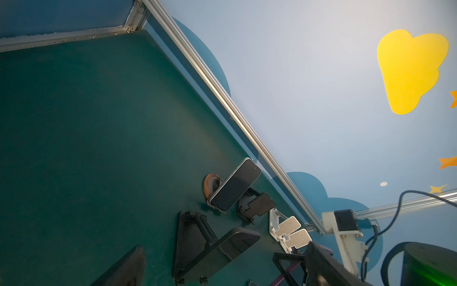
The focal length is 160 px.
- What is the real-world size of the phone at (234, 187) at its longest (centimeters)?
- ~14.3 cm
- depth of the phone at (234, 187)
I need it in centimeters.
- ~39.2 cm
